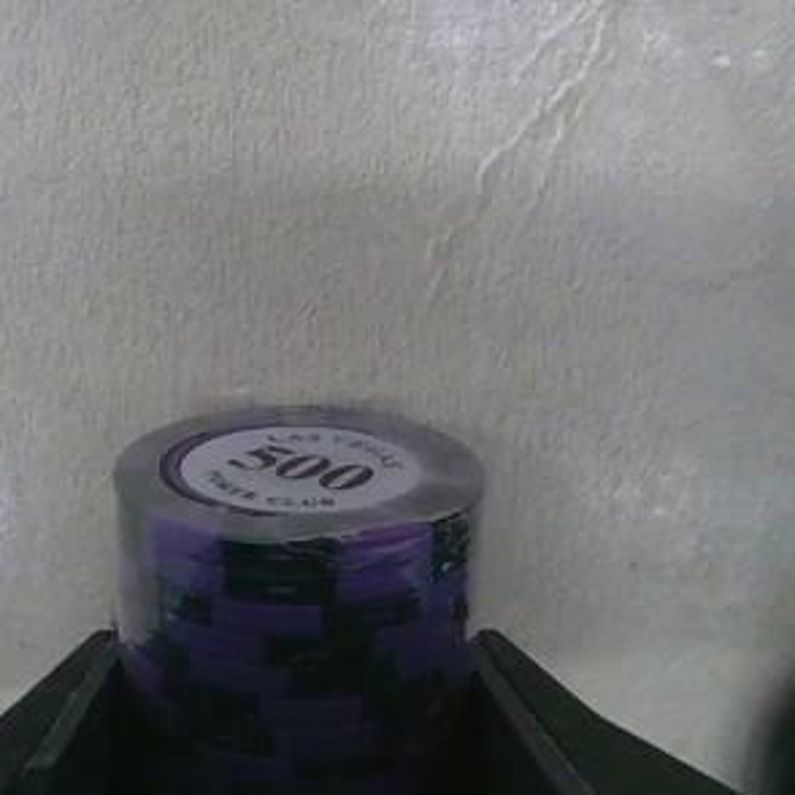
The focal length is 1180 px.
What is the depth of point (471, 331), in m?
0.144
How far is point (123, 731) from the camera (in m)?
0.104
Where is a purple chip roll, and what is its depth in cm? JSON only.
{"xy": [298, 615], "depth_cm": 10.8}
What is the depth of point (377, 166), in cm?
13.7
